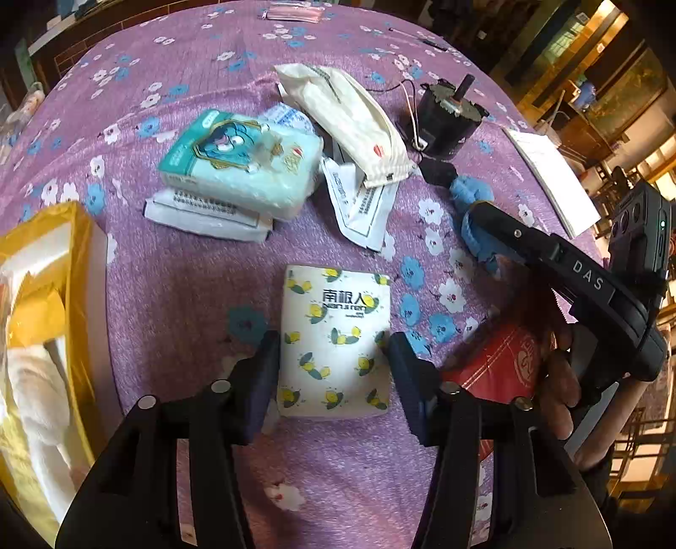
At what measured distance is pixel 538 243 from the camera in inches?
4.58

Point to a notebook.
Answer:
(549, 178)

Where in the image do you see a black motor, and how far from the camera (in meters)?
[452, 118], 0.165 meters

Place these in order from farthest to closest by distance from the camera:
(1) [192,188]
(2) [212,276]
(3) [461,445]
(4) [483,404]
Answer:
(2) [212,276], (1) [192,188], (4) [483,404], (3) [461,445]

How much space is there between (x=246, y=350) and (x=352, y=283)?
0.064m

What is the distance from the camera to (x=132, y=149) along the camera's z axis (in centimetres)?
12.7

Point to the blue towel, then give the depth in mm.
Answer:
[473,190], 174 mm

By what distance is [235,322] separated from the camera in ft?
0.419

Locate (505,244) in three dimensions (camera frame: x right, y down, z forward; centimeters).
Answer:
(11.2, -2.1, 14.4)

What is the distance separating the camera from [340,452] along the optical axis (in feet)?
0.380

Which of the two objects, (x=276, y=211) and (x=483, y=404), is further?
(x=276, y=211)

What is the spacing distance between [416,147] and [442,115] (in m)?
0.037

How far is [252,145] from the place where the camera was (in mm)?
110

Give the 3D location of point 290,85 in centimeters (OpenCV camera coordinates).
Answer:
(-3.1, -13.4, 14.5)

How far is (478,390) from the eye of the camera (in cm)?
12.2

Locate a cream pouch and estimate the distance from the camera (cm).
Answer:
(355, 123), 13.5 cm

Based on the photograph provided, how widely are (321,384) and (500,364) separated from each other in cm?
10.9

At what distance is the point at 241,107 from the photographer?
0.168 meters

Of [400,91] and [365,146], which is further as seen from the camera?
[400,91]

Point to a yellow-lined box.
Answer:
(80, 270)

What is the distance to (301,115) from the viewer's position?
14.3 centimetres

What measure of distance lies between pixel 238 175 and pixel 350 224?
0.065 metres

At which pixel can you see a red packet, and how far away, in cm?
[503, 363], 13.0 cm
